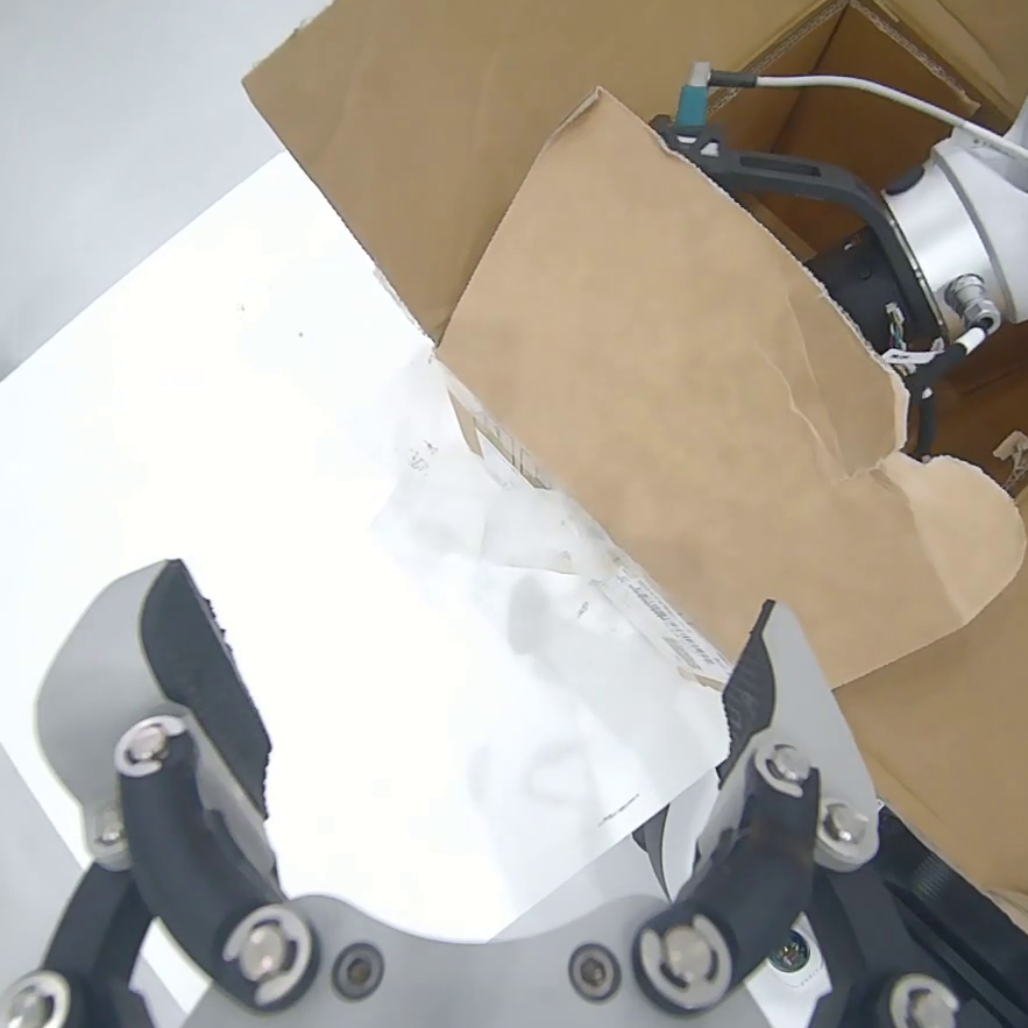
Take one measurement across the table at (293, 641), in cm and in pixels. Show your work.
Real span ≈ 59.9 cm
Edge pixels: (49, 343), (519, 917)
Span in the image = √((519 - 49)² + (917 - 343)²) = 742 px
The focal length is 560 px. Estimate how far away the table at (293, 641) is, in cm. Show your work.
Distance from the camera = focal length · real span / span in the image = 560 · 59.9 / 742 = 45.2 cm
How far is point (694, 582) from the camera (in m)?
0.240
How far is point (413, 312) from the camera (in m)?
0.254
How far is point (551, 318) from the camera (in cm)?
22.8
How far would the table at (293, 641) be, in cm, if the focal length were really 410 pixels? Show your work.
Distance from the camera = focal length · real span / span in the image = 410 · 59.9 / 742 = 33.1 cm
